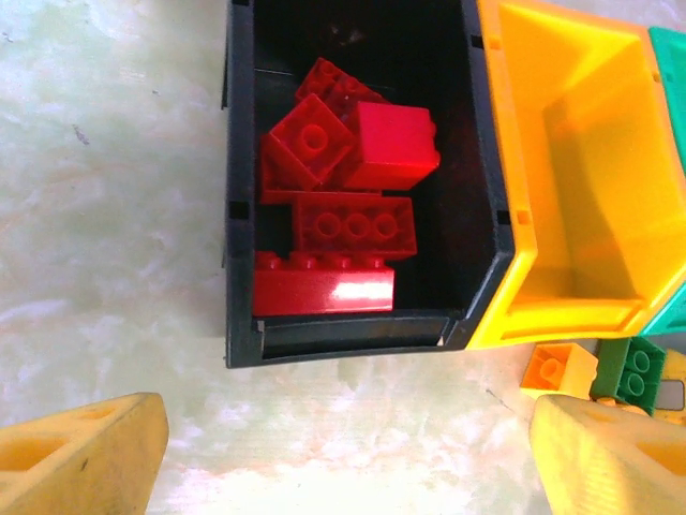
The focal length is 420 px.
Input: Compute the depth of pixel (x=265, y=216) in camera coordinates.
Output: 228 millimetres
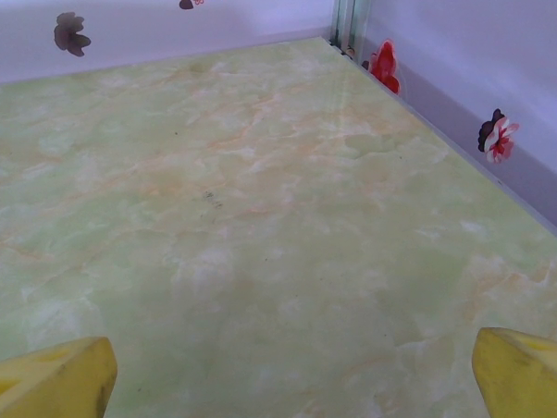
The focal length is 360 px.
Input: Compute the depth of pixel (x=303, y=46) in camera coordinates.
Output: 404 millimetres
